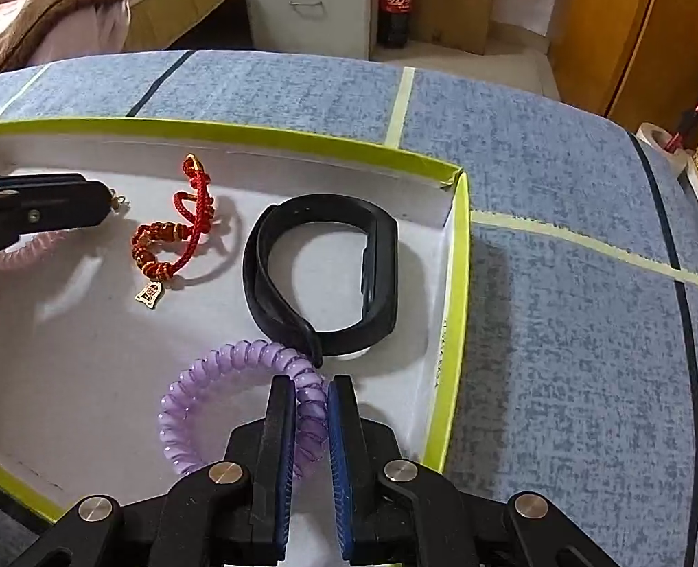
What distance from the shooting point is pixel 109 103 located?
22.6 centimetres

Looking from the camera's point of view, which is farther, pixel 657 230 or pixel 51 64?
pixel 51 64

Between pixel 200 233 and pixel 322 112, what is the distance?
0.331 ft

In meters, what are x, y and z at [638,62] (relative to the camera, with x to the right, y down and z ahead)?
(0.611, -0.448, 0.629)

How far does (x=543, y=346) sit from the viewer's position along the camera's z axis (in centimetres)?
14.5

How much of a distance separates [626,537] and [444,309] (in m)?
0.110

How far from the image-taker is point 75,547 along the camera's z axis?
4.8 centimetres

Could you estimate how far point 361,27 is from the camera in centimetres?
110.1

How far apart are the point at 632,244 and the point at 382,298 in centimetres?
13.8

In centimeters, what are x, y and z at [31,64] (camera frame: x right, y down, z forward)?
(-50.6, -36.3, 47.4)

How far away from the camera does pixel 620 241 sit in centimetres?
17.4

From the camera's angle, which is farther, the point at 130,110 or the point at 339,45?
the point at 339,45

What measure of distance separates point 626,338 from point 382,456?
124 millimetres

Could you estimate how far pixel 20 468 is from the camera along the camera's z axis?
10.7 centimetres

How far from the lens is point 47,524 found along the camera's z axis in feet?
0.324

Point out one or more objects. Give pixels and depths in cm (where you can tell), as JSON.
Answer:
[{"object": "purple coil bracelet", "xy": [215, 373]}, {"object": "green-rimmed tray", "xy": [456, 263], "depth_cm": 13.1}]

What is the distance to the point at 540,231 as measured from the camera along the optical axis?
0.174 meters
